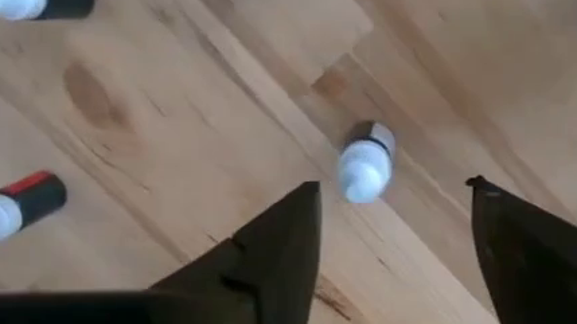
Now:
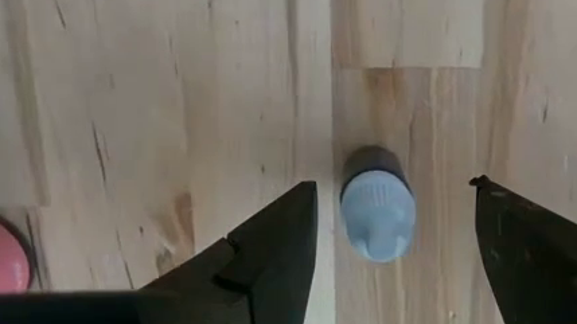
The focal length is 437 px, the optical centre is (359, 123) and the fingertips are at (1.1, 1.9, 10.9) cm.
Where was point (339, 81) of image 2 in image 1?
[304, 105]
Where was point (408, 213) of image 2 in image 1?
[377, 157]
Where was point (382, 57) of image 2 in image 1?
[314, 70]
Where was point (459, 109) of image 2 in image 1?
[383, 59]
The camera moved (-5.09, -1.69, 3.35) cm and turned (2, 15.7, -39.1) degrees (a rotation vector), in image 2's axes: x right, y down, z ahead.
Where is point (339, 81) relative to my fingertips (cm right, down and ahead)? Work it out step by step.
In image 1: (304, 105)
Lens distortion: small
Without the rotation = (304, 105) rotated by (-2, -15.7, 39.1) degrees = (206, 45)
Parallax in x = 206 - 339 = -133 px
Pixels from centre = 206 - 359 = -153 px
Depth = (focal length × move right - pixels from centre × move ahead) / parallax = (437 × (-5.09) - (-153) × 3.35) / (-133) = (-2224.33 - (-512.55)) / (-133) = -1711.78 / (-133) = 12.9 cm
Right of the camera = (x - centre x) × depth / focal length = (339 - 359) × 12.9 / 437 = -0.6 cm
Down from the camera = (y - centre y) × depth / focal length = (81 - 123) × 12.9 / 437 = -1.2 cm
From the fingertips = (right, down, depth) - fingertips = (-0.6, -1.2, 12.9) - (1.1, 1.9, 10.9) = (-1.7, -3.1, 2.0) cm
Between the fingers? no
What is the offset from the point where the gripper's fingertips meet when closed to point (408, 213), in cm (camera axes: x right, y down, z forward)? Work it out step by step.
In image 1: (377, 157)
Lens distortion: small
Without the rotation = (377, 157) rotated by (-2, -15.7, 39.1) degrees = (233, 136)
Parallax in x = 233 - 408 = -175 px
Pixels from centre = 233 - 359 = -126 px
Depth = (focal length × move right - pixels from centre × move ahead) / parallax = (437 × (-5.09) - (-126) × 3.35) / (-175) = (-2224.33 - (-422.1)) / (-175) = -1802.23 / (-175) = 10.3 cm
Right of the camera = (x - centre x) × depth / focal length = (408 - 359) × 10.3 / 437 = 1.2 cm
Down from the camera = (y - centre y) × depth / focal length = (213 - 123) × 10.3 / 437 = 2.1 cm
From the fingertips = (right, down, depth) - fingertips = (1.2, 2.1, 10.3) - (1.1, 1.9, 10.9) = (0.1, 0.2, -0.6) cm
Between the fingers? yes
